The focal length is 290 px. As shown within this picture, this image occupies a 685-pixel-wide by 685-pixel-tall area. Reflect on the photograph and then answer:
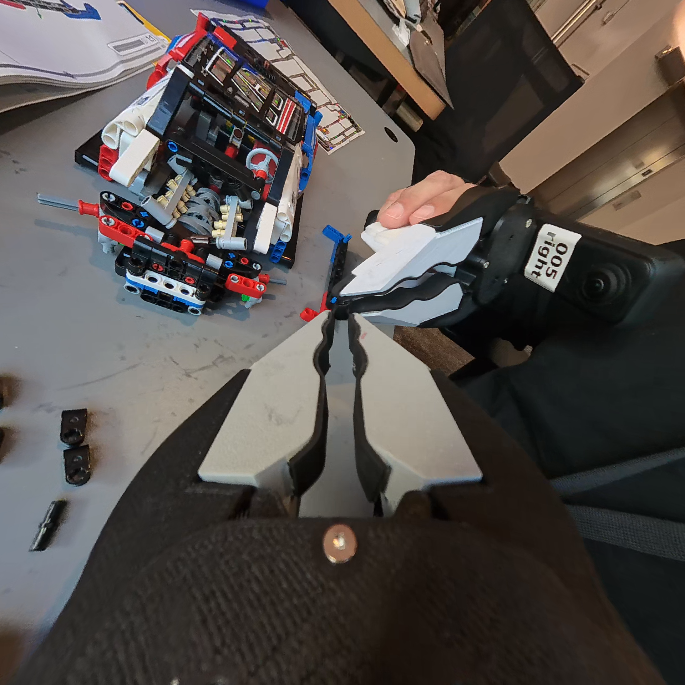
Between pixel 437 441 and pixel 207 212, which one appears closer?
pixel 437 441

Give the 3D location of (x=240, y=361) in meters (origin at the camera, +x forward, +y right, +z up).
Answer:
(0.184, -0.065, -0.012)

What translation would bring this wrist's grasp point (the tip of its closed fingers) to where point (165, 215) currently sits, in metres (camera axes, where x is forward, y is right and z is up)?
(0.002, -0.095, 0.053)

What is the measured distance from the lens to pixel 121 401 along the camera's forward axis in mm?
139

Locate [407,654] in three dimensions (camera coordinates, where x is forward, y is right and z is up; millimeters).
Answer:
(39, 9, -42)

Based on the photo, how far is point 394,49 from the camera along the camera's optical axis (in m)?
0.510

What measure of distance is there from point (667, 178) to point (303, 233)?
6.475 meters

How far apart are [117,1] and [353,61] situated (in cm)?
46.4

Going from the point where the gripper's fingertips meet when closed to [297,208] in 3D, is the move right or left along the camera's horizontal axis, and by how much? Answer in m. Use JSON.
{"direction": "left", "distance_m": 0.041}

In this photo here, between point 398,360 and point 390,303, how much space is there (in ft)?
0.251

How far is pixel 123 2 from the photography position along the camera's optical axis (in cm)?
25.8

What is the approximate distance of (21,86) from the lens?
6.43 inches

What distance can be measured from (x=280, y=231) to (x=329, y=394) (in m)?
0.123

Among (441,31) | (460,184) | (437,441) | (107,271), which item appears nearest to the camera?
(437,441)

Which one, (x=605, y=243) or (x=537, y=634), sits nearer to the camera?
(x=537, y=634)

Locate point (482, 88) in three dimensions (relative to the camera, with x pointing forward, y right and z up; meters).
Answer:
(1.114, 0.544, 0.984)

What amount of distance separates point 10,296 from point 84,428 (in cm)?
7.1

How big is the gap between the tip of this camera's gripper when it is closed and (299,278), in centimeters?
10.8

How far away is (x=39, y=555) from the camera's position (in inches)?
4.17

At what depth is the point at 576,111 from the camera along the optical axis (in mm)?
4199

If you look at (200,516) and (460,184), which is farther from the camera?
(460,184)

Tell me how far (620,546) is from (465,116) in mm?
1444

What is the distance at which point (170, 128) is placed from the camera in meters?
0.173

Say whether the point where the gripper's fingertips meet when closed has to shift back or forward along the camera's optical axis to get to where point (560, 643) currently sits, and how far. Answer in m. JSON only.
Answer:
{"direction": "back", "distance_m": 0.112}

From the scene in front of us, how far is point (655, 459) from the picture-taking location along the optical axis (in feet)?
0.530

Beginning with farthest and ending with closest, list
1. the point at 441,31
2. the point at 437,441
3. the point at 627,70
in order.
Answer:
the point at 627,70, the point at 441,31, the point at 437,441

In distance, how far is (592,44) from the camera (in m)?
4.245
